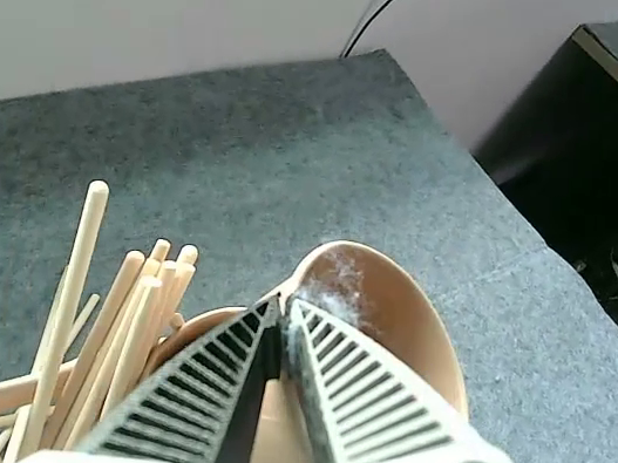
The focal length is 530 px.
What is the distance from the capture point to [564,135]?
1292 millimetres

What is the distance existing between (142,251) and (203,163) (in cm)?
10.8

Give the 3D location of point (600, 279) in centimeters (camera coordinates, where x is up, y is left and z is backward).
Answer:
(-13.1, -79.7, -146.6)

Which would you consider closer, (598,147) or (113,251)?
(113,251)

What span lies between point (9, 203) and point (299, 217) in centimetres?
22.6

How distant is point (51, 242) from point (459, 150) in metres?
0.446

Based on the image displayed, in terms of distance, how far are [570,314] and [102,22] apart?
503mm

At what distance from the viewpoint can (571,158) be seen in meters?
1.320

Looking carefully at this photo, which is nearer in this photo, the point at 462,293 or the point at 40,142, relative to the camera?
the point at 40,142

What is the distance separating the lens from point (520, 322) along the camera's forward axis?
49.8 centimetres

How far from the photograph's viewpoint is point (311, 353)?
0.112 m

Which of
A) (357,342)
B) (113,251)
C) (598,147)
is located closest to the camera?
(357,342)

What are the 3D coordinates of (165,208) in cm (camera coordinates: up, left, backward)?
(1.9, 11.5, -42.2)

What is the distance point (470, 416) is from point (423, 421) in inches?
14.35

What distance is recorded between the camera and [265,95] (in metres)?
0.547

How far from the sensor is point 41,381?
169 mm

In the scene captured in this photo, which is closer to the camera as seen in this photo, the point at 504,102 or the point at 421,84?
the point at 421,84

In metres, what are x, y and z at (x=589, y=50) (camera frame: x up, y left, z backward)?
(0.329, -0.511, -0.980)

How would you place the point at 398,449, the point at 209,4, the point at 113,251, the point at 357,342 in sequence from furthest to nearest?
the point at 209,4
the point at 113,251
the point at 357,342
the point at 398,449

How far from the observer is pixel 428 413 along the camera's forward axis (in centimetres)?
9.1

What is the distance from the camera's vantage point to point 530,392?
1.494 ft

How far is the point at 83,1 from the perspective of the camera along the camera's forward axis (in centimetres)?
39.7

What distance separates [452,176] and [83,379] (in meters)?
0.486
